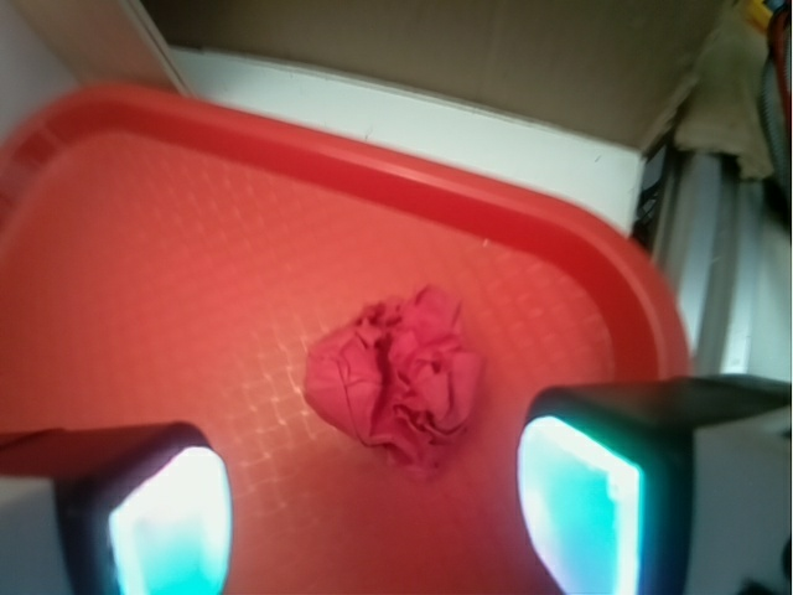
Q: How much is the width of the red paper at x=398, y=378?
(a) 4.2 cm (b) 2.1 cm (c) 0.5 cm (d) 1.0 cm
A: (a)
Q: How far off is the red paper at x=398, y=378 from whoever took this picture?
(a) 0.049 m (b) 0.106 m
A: (b)
